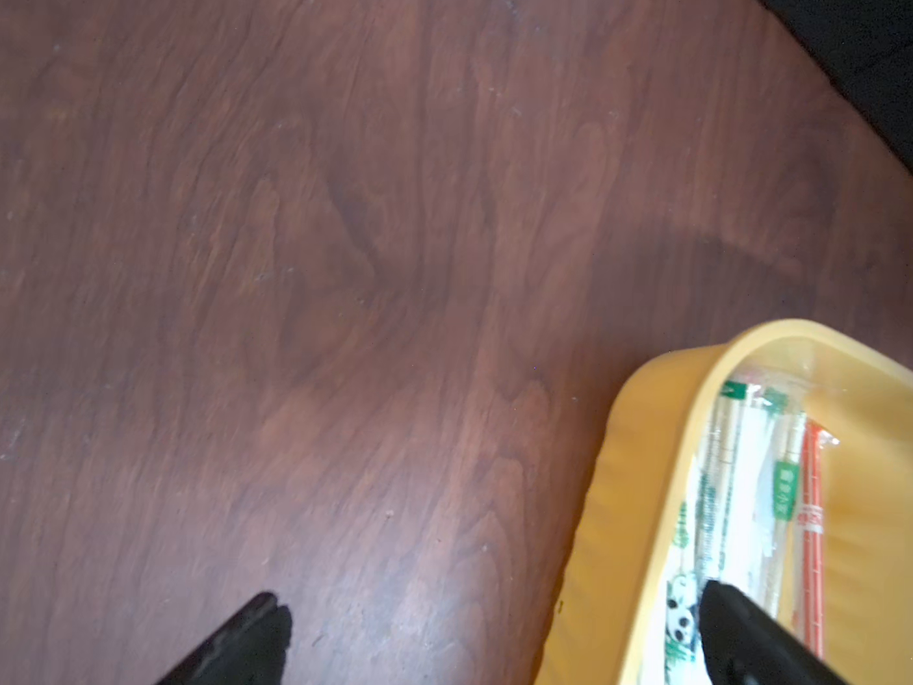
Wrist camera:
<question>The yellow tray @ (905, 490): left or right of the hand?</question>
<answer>right</answer>
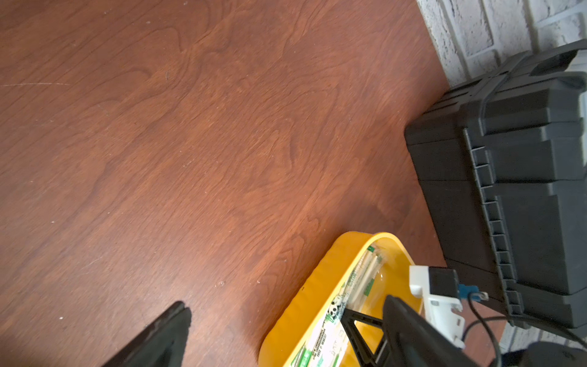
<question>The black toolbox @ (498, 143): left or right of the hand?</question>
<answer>right</answer>
